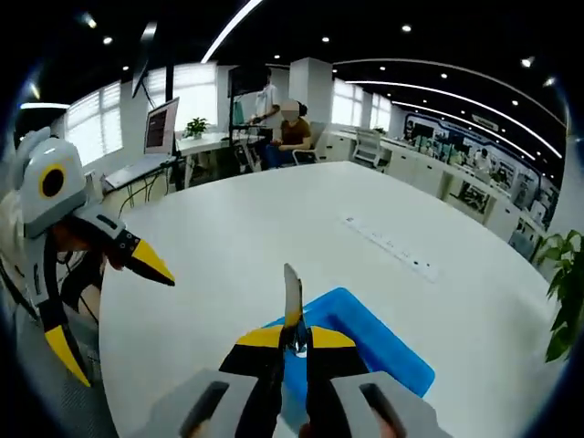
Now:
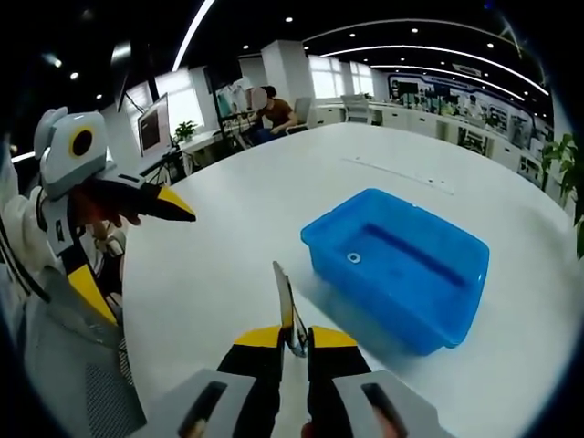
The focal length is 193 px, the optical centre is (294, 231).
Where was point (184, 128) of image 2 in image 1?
[197, 123]
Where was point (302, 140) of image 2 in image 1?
[302, 178]
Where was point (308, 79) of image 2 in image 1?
[329, 103]
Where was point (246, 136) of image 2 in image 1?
[253, 148]
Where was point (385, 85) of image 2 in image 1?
[401, 123]
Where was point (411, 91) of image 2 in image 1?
[425, 134]
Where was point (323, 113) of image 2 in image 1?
[334, 140]
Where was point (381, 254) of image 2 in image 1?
hidden
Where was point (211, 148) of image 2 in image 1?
[217, 152]
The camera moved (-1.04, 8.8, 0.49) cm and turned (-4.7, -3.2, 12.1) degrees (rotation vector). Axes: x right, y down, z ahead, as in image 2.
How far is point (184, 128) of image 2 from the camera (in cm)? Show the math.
Same point in image 1: (197, 123)
Lens distortion: too large to triangulate
Estimated depth ~ 226.0 cm
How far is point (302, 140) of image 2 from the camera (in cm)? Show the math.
Same point in image 1: (302, 178)
Lens distortion: too large to triangulate
Estimated depth ~ 69.3 cm
